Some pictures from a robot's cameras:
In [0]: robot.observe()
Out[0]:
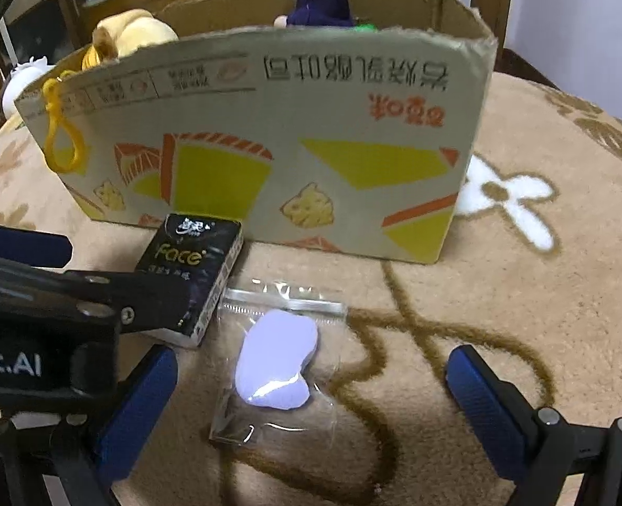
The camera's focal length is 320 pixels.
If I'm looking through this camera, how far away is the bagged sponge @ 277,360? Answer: roughly 11.8 cm
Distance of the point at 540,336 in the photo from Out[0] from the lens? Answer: roughly 12.0 cm
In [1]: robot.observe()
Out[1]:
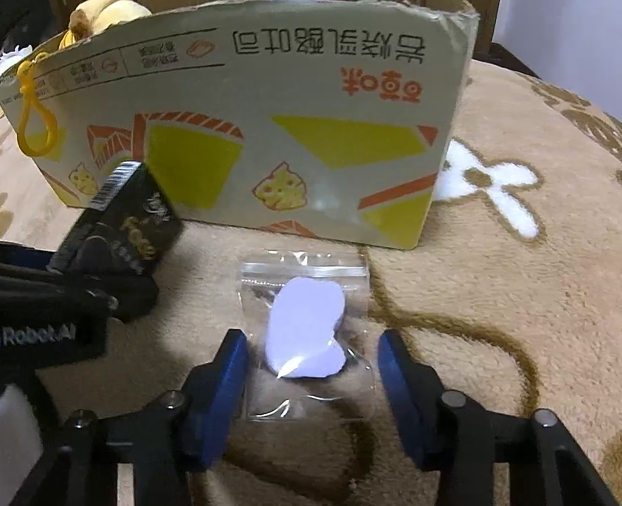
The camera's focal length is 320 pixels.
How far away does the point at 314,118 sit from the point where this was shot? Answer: roughly 10.2 cm
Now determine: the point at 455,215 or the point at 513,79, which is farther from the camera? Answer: the point at 513,79
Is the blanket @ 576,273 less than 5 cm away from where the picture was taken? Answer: no
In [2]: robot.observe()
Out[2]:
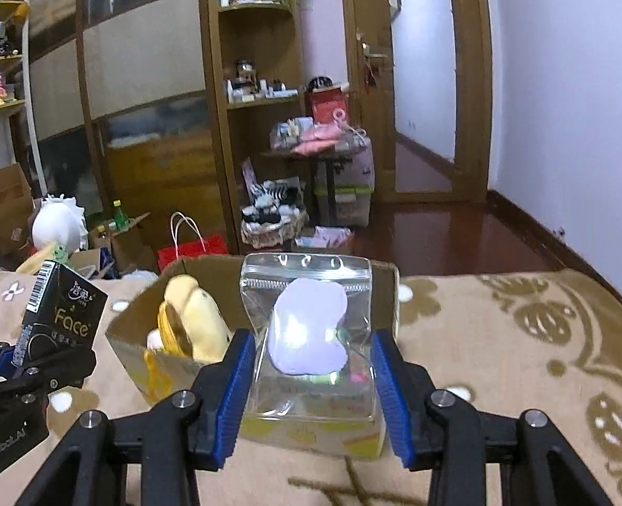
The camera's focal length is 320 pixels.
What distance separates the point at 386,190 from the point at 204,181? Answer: roughly 112.7 cm
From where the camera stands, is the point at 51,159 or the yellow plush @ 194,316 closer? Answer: the yellow plush @ 194,316
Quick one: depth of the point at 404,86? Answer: roughly 171.3 cm
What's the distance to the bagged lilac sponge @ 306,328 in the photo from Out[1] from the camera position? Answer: roughly 11.7 cm
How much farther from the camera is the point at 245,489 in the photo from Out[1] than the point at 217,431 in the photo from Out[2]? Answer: 2.3 cm
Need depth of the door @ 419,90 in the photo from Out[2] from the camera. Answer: roughly 171.5 cm
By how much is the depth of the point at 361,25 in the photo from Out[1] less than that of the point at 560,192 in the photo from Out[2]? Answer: 114.7 cm
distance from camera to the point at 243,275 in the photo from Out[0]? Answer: roughly 16.0 cm
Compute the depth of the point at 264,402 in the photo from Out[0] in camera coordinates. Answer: roughly 10.8 cm
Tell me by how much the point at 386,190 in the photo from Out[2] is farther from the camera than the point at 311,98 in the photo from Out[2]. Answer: roughly 41.3 cm
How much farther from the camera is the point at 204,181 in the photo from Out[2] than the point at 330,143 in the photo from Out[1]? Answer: 131.6 cm
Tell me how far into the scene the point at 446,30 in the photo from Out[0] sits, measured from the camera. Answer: roughly 14.8 cm
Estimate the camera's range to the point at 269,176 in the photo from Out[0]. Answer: roughly 13.0 cm
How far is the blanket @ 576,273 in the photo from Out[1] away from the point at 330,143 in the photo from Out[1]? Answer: roughly 14.7 cm
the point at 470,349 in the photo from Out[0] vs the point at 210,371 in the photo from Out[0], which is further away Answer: the point at 210,371 in the photo from Out[0]
